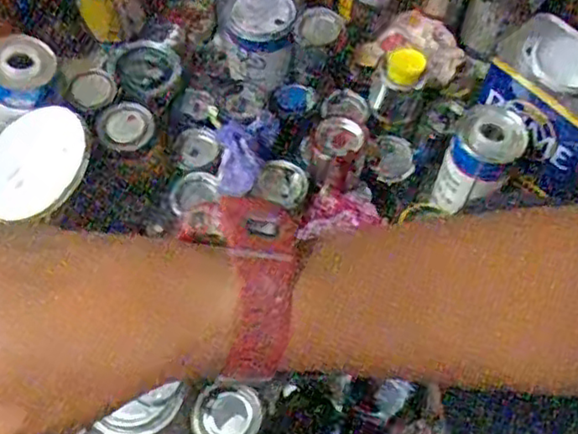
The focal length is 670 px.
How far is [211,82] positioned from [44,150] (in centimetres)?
24.7

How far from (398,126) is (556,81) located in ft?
0.793

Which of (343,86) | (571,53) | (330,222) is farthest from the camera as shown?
(343,86)

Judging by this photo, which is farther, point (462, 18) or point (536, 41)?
point (462, 18)

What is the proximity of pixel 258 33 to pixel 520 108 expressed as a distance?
0.362 metres

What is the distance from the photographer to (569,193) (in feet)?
2.640

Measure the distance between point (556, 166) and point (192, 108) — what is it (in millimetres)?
477

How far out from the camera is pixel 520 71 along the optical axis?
0.750 metres

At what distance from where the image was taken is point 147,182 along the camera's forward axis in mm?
844

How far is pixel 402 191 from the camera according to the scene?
0.875 m

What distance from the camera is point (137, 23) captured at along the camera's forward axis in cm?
99.9

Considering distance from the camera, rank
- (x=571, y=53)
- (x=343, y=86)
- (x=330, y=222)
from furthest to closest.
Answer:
(x=343, y=86)
(x=330, y=222)
(x=571, y=53)

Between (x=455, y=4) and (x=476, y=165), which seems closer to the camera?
(x=476, y=165)

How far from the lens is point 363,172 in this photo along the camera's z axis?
86.2 cm

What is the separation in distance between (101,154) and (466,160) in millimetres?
442

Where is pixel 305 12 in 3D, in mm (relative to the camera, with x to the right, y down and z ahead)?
(23, -281, 912)

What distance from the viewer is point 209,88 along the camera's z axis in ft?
3.008

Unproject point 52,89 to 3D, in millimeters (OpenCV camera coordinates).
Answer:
(-294, -158, 829)

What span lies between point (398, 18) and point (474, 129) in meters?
0.304

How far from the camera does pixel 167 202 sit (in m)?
0.854

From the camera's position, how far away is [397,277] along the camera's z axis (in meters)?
0.324

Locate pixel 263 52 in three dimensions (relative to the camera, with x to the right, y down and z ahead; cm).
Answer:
(-3.5, -23.1, 93.5)

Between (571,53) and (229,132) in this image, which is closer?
(571,53)
